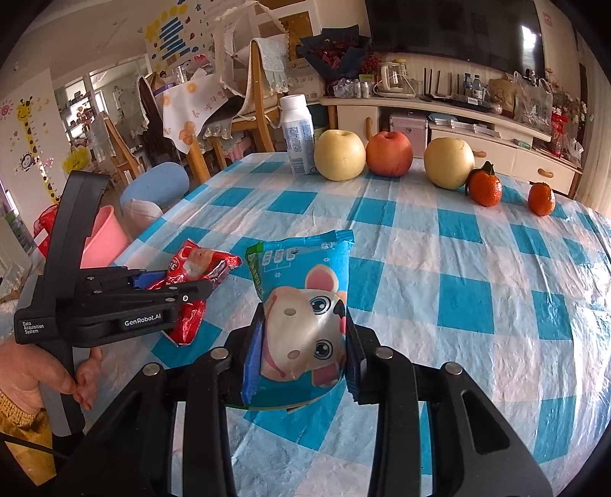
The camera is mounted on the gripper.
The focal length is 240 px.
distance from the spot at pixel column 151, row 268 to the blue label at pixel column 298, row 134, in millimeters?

286

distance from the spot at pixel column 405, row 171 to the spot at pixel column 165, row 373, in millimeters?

368

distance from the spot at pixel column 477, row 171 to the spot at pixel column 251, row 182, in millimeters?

361

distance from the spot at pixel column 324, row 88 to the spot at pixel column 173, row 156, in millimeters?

1075

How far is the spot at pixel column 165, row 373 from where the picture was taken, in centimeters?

6.5

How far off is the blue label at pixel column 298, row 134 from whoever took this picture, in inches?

13.0

